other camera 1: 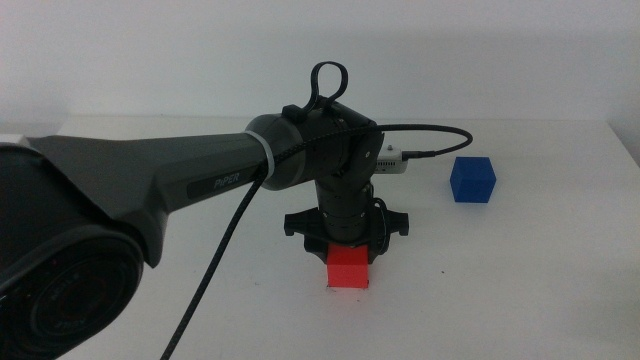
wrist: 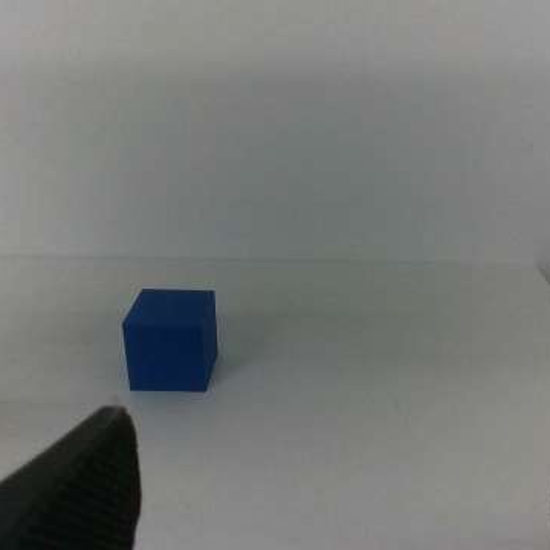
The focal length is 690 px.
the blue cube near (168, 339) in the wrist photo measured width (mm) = 61
